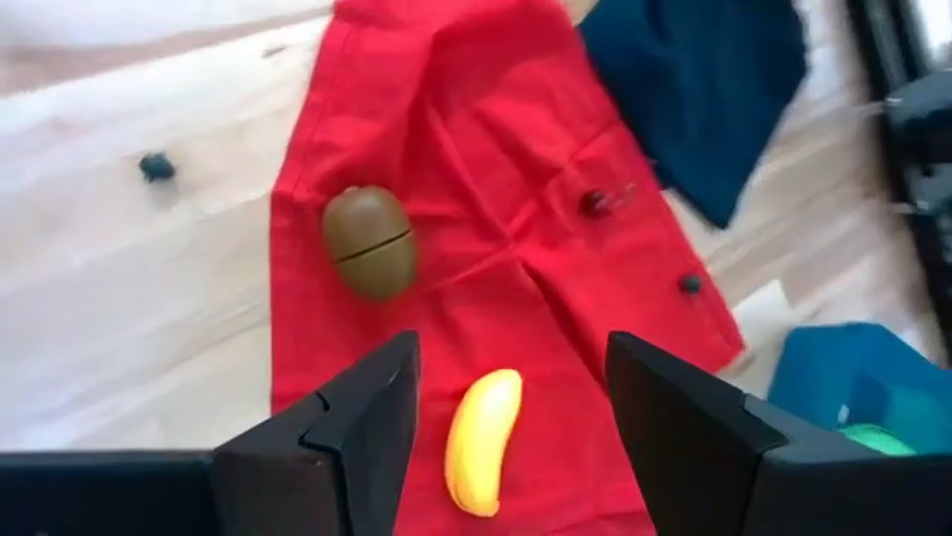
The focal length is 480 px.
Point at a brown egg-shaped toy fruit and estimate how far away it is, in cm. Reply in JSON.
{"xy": [365, 222], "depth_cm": 26.0}
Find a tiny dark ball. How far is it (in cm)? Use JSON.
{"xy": [156, 168], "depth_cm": 25.5}
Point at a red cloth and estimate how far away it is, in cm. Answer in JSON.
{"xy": [457, 113], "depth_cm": 32.4}
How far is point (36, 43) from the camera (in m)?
0.245
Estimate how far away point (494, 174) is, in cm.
33.3
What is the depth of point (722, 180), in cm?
40.8
